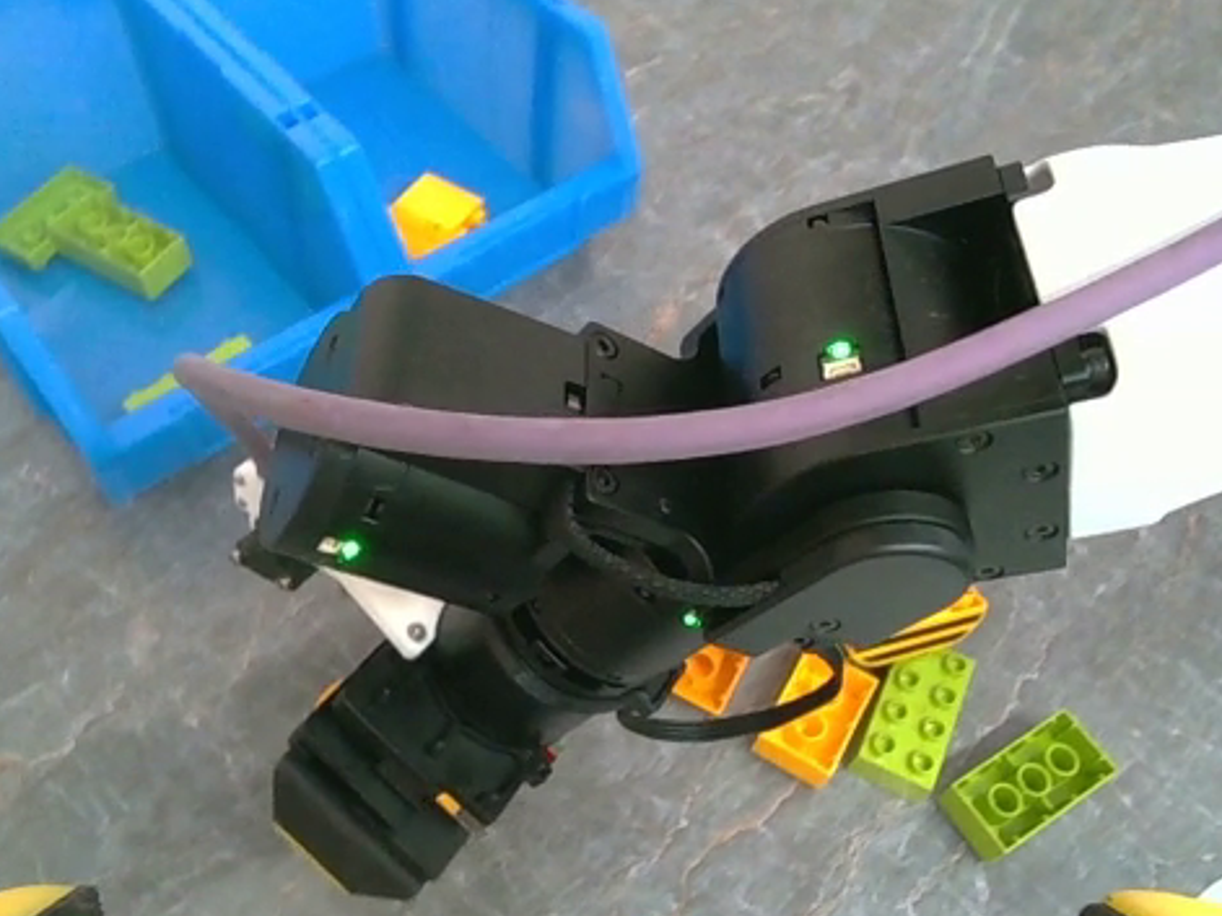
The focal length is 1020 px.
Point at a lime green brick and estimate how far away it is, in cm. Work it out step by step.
Pixel: (22, 232)
Opposite edges: (8, 256), (89, 175)
Apparent size = √((89 − 8)² + (256 − 175)²) = 115 px
True size ≈ 6.3 cm
Depth = focal length × true size ÷ apparent size = 1020 × 6.3 ÷ 115 = 55.9 cm
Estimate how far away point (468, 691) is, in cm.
28.9
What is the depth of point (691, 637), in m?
0.24
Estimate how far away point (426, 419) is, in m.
0.19
